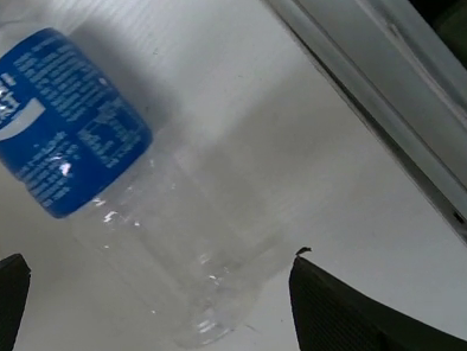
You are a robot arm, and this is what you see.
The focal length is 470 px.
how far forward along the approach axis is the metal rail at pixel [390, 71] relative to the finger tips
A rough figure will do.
Roughly 11 centimeters.
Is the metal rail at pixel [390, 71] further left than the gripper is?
nope
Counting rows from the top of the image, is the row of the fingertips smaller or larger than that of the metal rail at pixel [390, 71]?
Larger.
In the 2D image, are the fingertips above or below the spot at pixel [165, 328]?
Above.
